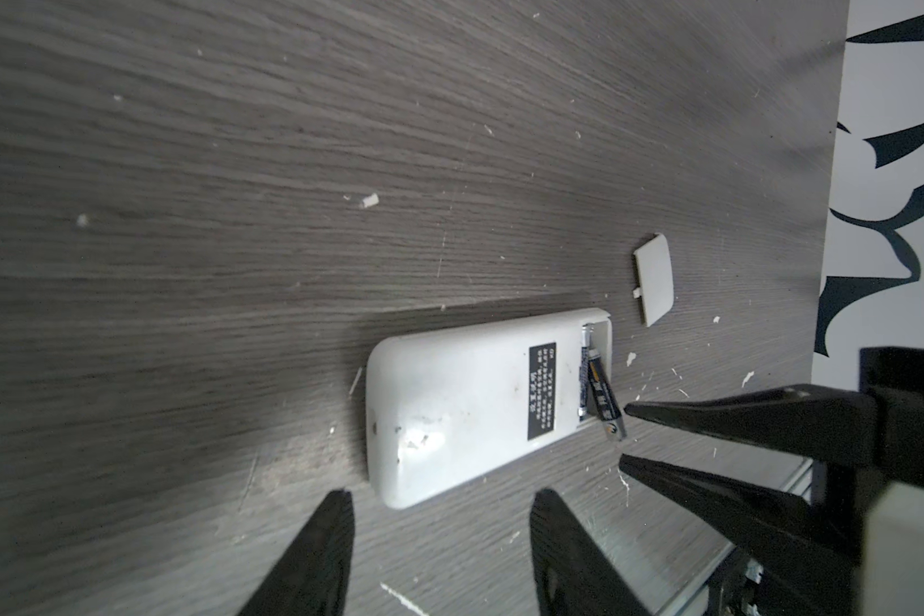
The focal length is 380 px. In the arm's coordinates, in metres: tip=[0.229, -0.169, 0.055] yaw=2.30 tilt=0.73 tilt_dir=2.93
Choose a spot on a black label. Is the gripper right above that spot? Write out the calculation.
Black label: pixel (544, 353)
Where the gripper would land: (364, 459)
Gap right in the picture ≈ 0.076 m
Gap up in the picture ≈ 0.025 m
Picture right, in the arm's axes = (cos(yaw), sin(yaw)) = (cos(2.30), sin(2.30)) = (-0.666, 0.746)
Picture up, in the arm's axes = (-sin(yaw), cos(yaw)) = (-0.746, -0.666)
Move = gap right * picture right + gap up * picture up = 0.076 * (-0.666, 0.746) + 0.025 * (-0.746, -0.666) = (-0.069, 0.040) m
Goal = tip + move = (0.229, -0.169) + (-0.069, 0.040) = (0.160, -0.129) m
Length of the move = sqrt((-0.069)^2 + 0.040^2) = 0.080 m
Lined up (within 0.02 m)? 0.080 >= 0.02, so no
